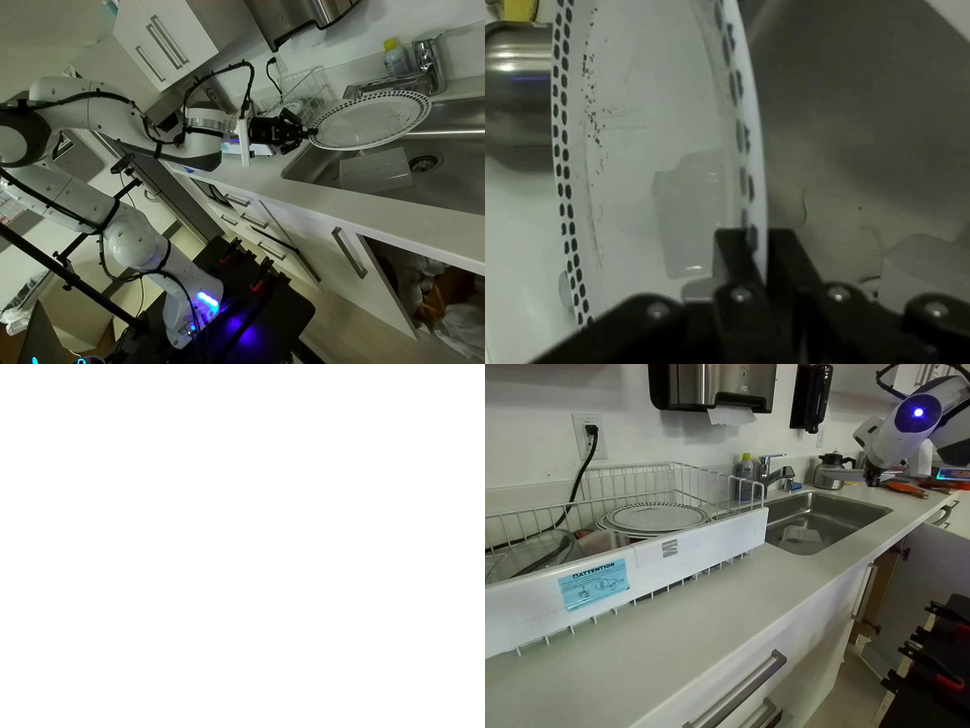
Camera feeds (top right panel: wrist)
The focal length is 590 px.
the steel jug near (513, 82) depth value = 68.4cm
the point at (496, 240) range from camera = 70.8cm
depth at the point at (514, 321) = 64.8cm
camera-to-point at (545, 162) distance = 82.7cm
line length the point at (823, 295) to the steel jug near (513, 82) = 63.5cm
the point at (531, 319) distance from viewpoint = 65.7cm
distance from camera to the point at (562, 309) = 68.3cm
